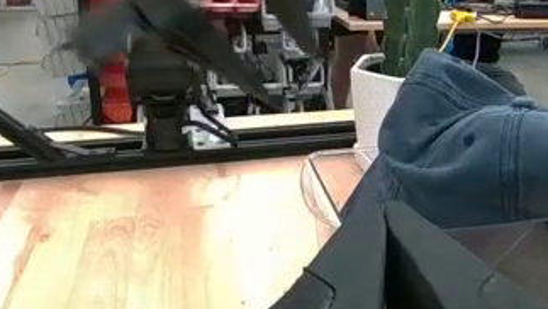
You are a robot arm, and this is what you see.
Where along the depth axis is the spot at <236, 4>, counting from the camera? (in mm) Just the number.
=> 2335
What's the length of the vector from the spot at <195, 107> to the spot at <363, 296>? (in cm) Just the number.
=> 72.1
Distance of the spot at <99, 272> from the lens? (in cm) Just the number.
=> 52.0
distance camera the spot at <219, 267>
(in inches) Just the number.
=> 20.5
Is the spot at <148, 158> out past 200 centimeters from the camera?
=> no
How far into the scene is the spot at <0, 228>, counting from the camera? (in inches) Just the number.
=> 23.6
